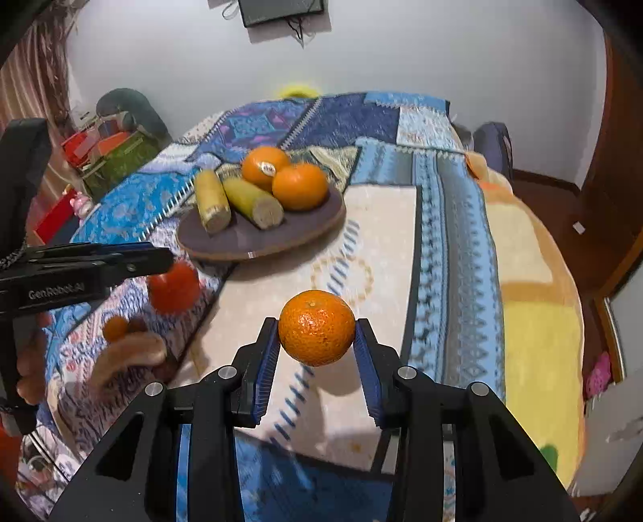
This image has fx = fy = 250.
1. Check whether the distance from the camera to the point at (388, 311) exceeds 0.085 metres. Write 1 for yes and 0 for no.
1
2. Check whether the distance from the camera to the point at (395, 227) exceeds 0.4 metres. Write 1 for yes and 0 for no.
0
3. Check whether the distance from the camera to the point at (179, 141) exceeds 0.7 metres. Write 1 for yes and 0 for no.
0
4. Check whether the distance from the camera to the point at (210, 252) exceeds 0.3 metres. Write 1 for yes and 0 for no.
0
